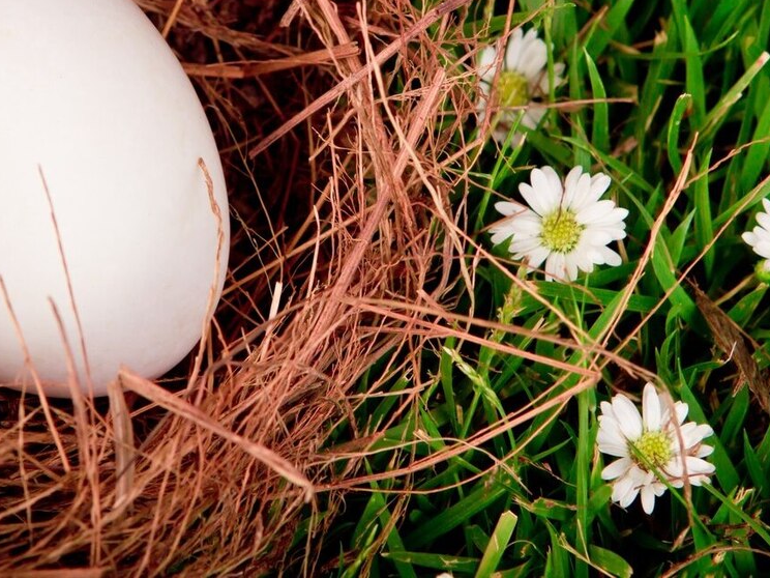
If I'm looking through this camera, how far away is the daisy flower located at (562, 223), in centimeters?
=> 18.4 centimeters
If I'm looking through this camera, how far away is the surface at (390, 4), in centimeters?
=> 19.1 centimeters
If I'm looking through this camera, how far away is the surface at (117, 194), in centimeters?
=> 16.7 centimeters
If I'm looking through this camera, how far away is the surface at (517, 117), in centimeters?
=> 19.0 centimeters
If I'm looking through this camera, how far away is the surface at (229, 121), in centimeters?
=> 20.3 centimeters
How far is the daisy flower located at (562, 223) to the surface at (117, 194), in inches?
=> 2.2 inches
